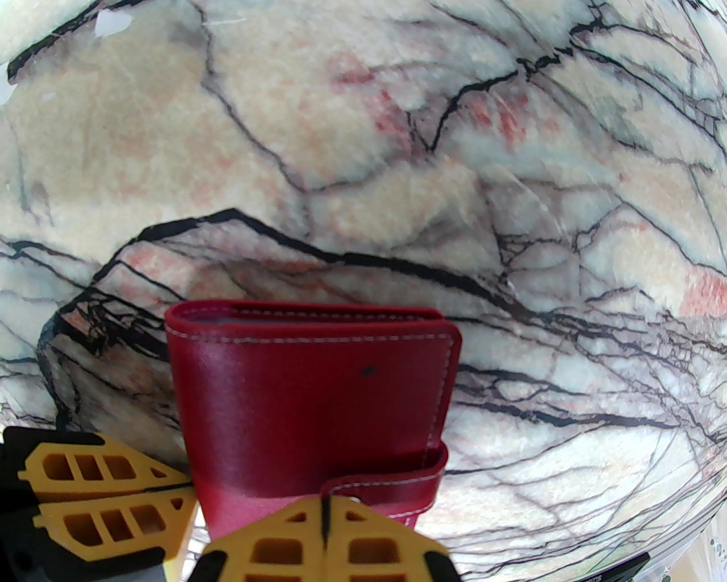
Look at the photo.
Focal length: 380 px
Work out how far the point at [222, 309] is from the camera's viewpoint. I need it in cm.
roughly 9.7 centimeters
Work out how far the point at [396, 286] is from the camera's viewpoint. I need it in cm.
roughly 10.1 centimeters
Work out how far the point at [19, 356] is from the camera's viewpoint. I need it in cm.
roughly 11.2 centimeters
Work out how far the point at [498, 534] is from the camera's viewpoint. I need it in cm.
roughly 13.4 centimeters
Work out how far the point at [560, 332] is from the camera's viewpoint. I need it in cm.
roughly 10.4 centimeters
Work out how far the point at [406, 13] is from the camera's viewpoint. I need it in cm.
roughly 7.9 centimeters
